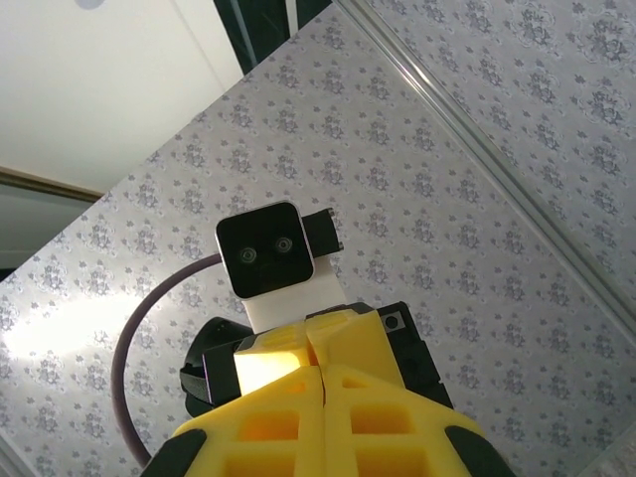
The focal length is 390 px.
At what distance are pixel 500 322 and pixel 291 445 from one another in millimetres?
758

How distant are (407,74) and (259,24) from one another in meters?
2.585

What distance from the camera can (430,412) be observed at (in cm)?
6.8

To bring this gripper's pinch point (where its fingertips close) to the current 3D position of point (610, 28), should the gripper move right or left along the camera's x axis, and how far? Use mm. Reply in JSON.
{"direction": "right", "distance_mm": 297}

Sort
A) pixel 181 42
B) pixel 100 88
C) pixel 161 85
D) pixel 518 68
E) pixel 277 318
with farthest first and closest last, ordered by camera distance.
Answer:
pixel 161 85 > pixel 181 42 > pixel 100 88 > pixel 518 68 > pixel 277 318

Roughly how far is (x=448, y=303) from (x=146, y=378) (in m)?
0.576

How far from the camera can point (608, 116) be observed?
1.533 feet

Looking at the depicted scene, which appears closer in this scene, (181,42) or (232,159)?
(232,159)

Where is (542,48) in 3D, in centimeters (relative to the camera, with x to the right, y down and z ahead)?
(27.6, -23.7, 47.6)

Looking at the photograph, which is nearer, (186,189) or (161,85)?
(186,189)

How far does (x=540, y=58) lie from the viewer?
490 mm

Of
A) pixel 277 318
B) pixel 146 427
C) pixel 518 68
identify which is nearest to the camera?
pixel 277 318

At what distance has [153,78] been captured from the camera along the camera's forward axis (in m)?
2.291

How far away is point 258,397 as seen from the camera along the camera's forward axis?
76 millimetres

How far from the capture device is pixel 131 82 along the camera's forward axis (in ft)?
7.233

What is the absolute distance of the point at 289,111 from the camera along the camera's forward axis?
2.415 ft

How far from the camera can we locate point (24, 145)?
202.0cm

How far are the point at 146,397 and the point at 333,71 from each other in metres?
0.705

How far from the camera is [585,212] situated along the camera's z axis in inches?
24.78

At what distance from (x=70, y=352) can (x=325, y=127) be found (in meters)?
0.632

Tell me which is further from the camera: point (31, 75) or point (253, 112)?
point (31, 75)

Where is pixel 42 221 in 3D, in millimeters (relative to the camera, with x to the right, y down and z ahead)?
(-1873, -121, 2595)

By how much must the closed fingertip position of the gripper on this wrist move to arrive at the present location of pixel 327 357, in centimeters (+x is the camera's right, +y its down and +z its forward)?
(0.1, -0.4, 1.1)

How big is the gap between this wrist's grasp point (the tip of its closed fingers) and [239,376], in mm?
44

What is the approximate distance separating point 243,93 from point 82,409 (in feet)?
2.159

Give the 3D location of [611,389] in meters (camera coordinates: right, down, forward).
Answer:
(0.549, 0.282, 0.721)

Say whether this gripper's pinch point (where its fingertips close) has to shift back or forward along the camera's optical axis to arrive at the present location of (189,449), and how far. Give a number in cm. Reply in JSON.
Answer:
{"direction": "back", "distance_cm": 3.4}
